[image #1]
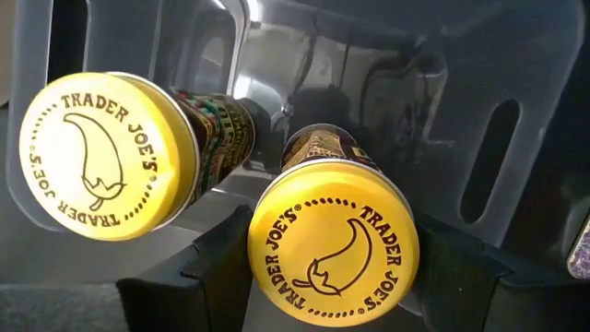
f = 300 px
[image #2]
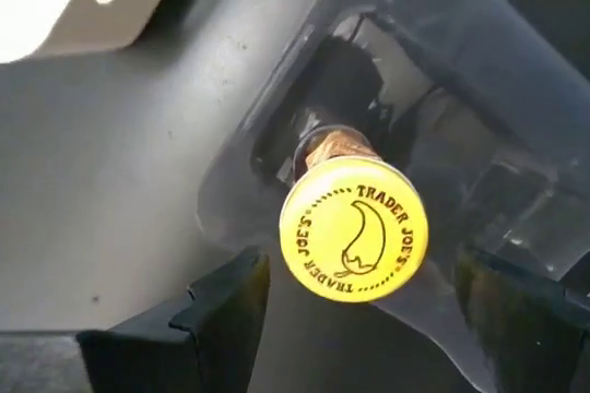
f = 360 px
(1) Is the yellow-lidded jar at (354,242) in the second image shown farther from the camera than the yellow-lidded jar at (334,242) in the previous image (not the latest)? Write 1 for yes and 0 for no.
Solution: 1
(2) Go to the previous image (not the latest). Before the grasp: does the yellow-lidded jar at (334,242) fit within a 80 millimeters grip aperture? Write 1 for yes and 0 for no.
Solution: 1
